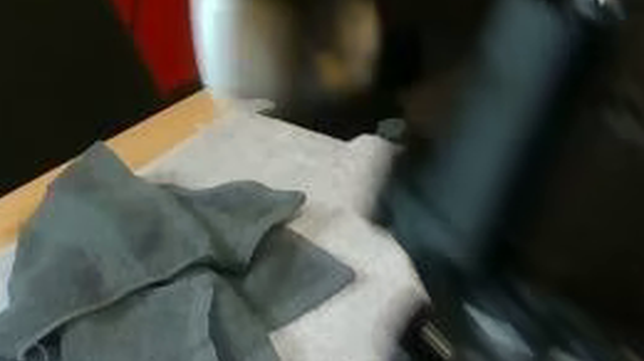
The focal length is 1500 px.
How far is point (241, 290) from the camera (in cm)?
75.6
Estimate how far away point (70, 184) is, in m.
0.831
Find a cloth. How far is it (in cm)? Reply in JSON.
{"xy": [152, 293], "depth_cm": 74.0}
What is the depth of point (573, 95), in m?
0.249
